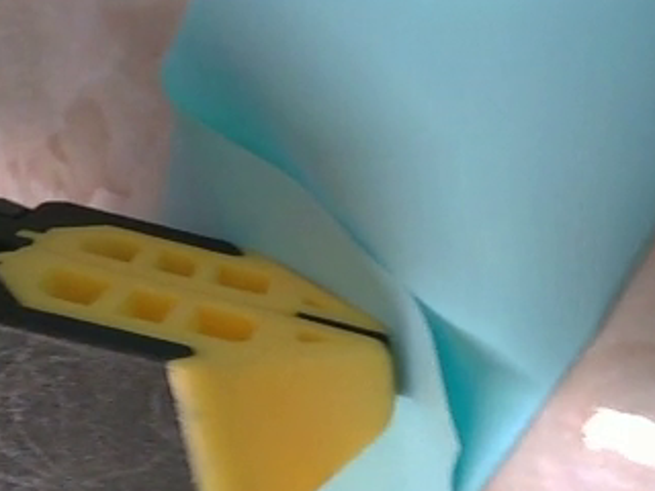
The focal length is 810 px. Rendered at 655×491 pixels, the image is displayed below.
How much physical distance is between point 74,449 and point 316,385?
0.036 m

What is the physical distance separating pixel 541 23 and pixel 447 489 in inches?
3.09

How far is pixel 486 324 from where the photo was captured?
0.121 meters

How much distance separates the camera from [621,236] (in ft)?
0.329

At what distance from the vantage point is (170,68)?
170 millimetres

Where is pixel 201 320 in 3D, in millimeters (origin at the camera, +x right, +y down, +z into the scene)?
(-20, 12, 128)

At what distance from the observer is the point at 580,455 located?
0.372 feet

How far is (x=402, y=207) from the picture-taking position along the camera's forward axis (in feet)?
0.421

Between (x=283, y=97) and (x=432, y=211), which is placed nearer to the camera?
(x=432, y=211)

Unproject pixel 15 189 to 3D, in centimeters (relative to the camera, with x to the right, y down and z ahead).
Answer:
(-9.9, -1.8, 25.7)

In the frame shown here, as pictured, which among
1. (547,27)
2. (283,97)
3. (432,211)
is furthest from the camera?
(283,97)

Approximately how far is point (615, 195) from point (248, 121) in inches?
2.99

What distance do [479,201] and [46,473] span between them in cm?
7.3

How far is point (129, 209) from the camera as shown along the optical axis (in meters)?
0.200

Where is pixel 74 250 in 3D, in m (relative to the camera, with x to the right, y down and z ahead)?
(-0.043, 0.001, 0.138)

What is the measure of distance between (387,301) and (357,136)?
0.028 m

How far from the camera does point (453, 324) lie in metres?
0.126

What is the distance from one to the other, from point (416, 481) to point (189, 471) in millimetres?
47

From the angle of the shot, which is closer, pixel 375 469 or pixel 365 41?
pixel 365 41

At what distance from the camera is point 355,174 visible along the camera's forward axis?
135mm

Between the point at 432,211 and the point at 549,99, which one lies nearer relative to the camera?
the point at 549,99

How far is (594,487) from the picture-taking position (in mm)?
113

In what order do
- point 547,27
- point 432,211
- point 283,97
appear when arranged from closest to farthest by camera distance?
point 547,27 < point 432,211 < point 283,97
